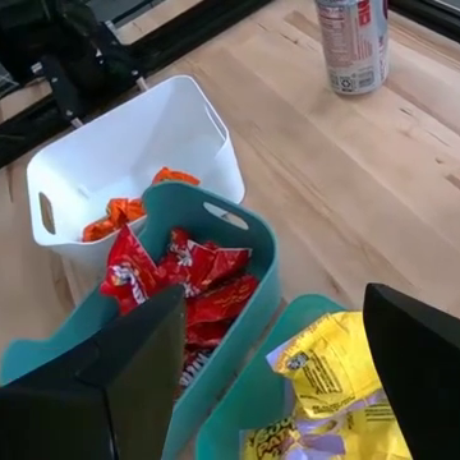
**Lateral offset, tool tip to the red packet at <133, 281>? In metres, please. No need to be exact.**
0.10 to the left

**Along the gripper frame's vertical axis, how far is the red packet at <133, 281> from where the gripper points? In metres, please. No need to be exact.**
0.10 down

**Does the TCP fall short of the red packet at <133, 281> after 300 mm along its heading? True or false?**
False

